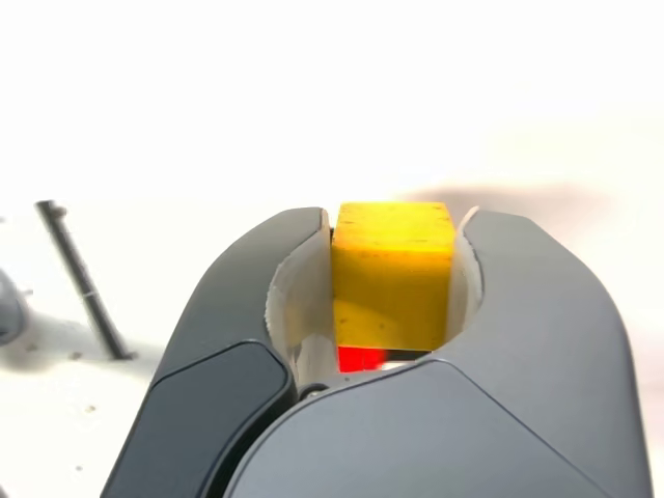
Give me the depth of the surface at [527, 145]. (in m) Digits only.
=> 0.207
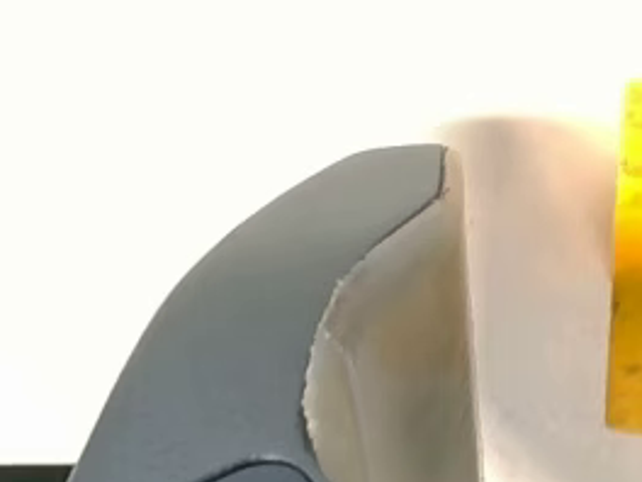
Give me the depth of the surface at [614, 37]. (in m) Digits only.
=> 0.145
